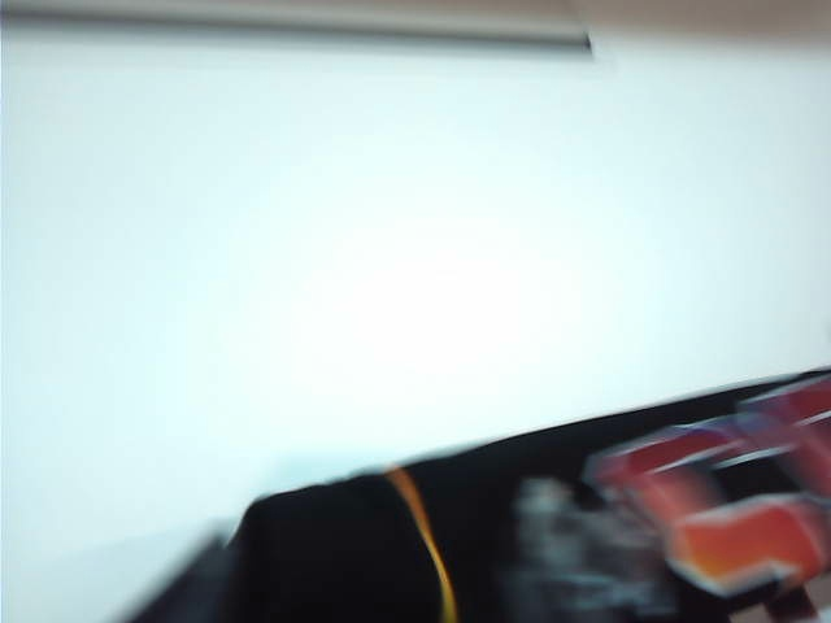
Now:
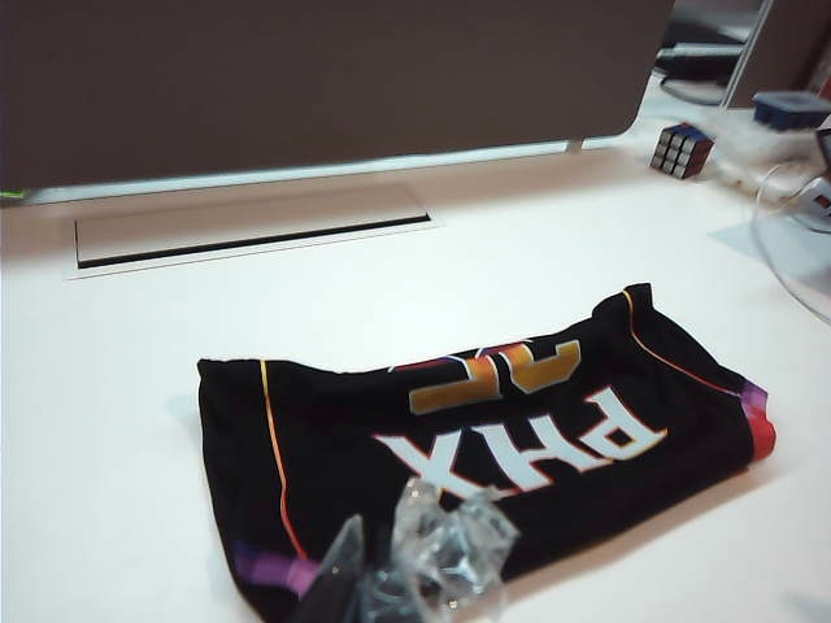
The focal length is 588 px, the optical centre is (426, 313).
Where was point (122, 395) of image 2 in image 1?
[26, 356]
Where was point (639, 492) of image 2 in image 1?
out of view
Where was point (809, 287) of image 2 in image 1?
out of view
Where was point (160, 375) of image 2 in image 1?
[106, 319]
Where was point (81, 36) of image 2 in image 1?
out of view
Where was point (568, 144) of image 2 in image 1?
out of view
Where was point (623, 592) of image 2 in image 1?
out of view
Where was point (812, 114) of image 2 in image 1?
out of view
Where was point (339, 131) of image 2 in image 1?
out of view
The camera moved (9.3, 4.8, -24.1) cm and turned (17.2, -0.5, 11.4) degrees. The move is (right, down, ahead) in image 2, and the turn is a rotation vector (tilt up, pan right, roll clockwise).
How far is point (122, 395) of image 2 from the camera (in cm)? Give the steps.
Match in image 1: (26, 356)
Lens distortion: small
Corrected for the turn = (26, 356) rotated by (-17.2, 0.5, -11.4) degrees = (33, 629)
Shift in y = 629 - 395 = 234 px
Pixels from centre = 629 - 313 = 316 px
Depth = (focal length * move down - pixels from centre * move ahead) / shift = (588 * 4.8 - 316 * (-24.1)) / 234 = (2822.4 - (-7615.6)) / 234 = 10438 / 234 = 44.6 cm
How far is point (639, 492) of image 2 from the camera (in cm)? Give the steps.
Match in image 1: out of view, so can't triangulate
Depth by eye ~ 40.2 cm
